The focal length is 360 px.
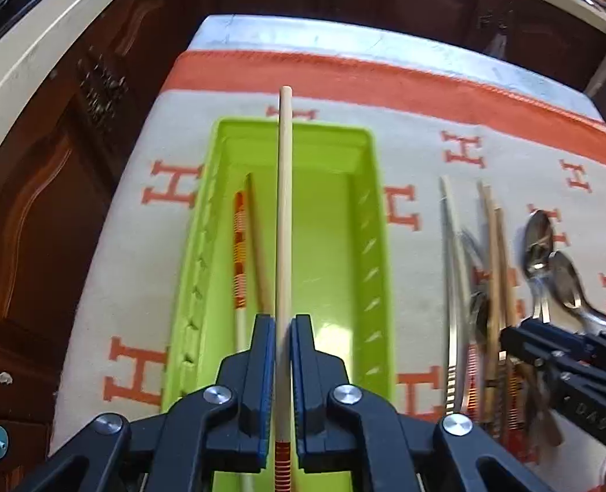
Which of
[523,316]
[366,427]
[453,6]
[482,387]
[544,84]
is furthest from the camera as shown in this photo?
[453,6]

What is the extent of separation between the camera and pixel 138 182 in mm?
266

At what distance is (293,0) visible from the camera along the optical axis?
0.63 metres

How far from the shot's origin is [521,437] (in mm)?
197

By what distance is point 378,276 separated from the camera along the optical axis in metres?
0.21

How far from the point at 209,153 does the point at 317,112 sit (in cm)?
14.0

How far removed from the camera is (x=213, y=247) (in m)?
0.24

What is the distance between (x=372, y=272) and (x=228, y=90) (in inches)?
9.24

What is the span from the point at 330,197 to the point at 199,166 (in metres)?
0.11

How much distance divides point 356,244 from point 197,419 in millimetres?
197

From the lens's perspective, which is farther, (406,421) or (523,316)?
(523,316)

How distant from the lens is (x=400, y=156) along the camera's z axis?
0.31 meters

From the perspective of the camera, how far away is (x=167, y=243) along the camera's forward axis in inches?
9.64

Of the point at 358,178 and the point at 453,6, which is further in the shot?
the point at 453,6

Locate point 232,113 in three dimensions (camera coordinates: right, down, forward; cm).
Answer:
(-6.5, -12.4, 31.3)

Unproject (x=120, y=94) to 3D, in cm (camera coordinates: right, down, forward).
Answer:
(-26.5, -21.9, 43.7)

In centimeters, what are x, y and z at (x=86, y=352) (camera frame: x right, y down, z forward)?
(-14.4, 7.4, 20.0)

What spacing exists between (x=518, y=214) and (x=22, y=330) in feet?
1.65

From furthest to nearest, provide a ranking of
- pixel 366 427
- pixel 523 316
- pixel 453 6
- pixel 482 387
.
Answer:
pixel 453 6, pixel 523 316, pixel 482 387, pixel 366 427

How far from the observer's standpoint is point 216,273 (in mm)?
236

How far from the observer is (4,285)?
25.0 centimetres

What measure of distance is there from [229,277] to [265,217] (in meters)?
0.05

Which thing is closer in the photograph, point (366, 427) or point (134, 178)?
point (366, 427)
